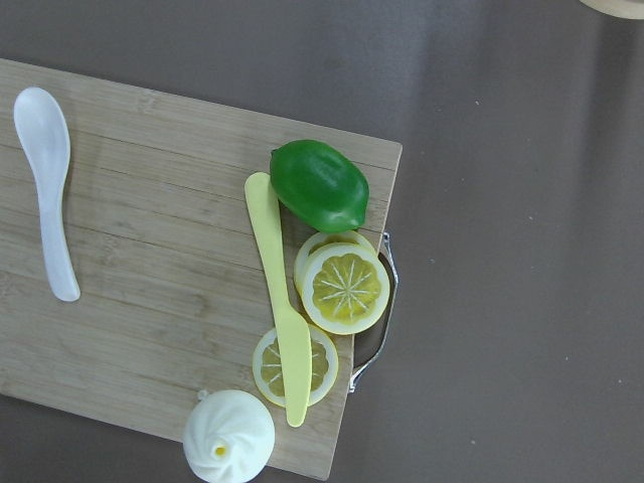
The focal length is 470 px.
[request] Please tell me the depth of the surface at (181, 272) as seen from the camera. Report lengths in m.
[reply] About 0.329 m.
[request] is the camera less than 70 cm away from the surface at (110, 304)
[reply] Yes.
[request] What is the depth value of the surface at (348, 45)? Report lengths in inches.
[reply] Roughly 13.5 in from the viewpoint.
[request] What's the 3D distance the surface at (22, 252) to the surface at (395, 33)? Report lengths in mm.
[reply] Around 315 mm, point to point.
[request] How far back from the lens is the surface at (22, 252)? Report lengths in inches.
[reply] Maybe 13.2 in.
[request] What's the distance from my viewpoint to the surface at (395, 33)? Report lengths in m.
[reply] Its depth is about 0.342 m.
